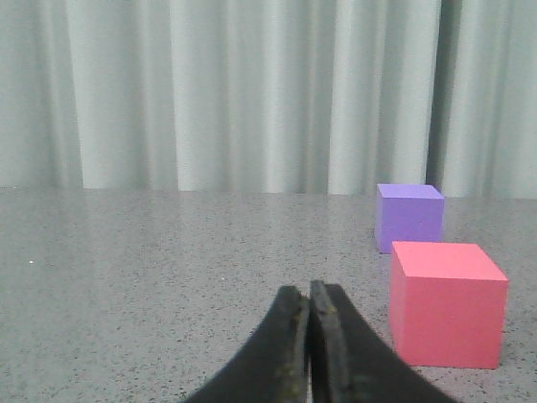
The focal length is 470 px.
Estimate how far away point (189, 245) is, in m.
0.494
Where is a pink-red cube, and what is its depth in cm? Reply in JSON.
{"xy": [448, 288], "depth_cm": 28.0}
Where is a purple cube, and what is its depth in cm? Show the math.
Position in the image: (409, 208)
Edge pixels: (376, 218), (442, 218)
Apparent size = 442 - 376 = 66 px
Physical size ≈ 6.5 cm
Distance from the camera = focal length × physical size / apparent size = 470 × 6.5 / 66 = 46.3 cm
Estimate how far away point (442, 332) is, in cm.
28.9
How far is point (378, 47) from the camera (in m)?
0.686
